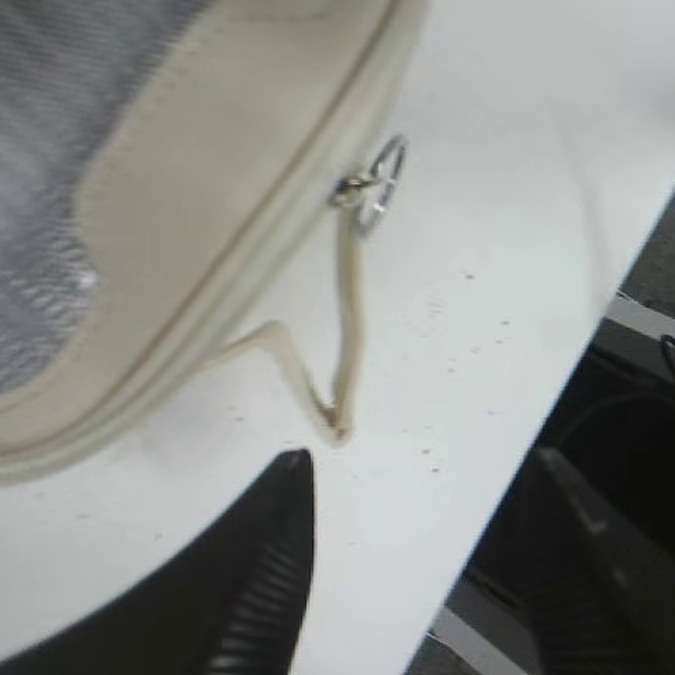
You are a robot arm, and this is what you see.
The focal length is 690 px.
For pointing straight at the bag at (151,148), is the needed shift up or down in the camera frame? up
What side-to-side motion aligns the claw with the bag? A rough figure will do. left 5 cm
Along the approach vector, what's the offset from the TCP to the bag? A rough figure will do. ~3 cm
